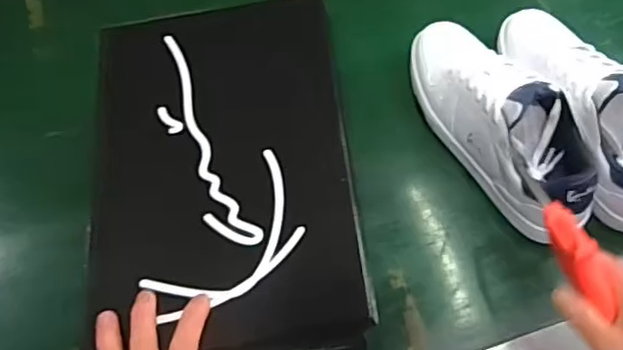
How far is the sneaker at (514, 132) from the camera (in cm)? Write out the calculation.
Edges: (424, 28), (585, 221)
Physical size across the view ~ 27.0 cm
Size in pixels = sqrt((585 - 424)**2 + (221 - 28)**2) = 251 px
Focal length ~ 600 px
Depth = focal length * physical size / size in pixels = 600 * 27.0 / 251 = 64.5 cm
